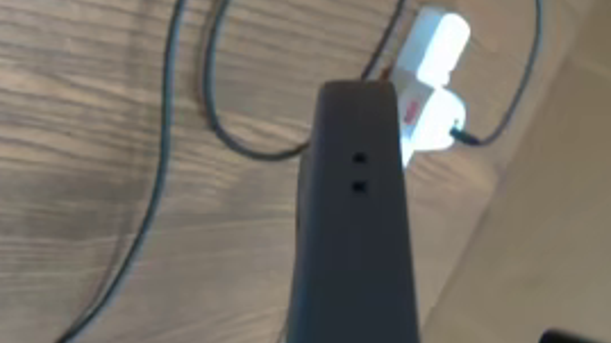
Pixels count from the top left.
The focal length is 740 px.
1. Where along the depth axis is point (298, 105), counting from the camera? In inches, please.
Around 20.3 in.
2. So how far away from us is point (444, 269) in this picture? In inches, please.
Estimated at 36.9 in.
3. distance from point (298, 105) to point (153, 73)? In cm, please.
Just about 13.9 cm.
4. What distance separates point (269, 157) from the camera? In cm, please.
Estimated at 52.1 cm.
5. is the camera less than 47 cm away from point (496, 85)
no
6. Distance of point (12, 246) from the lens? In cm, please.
38.6 cm from the camera.
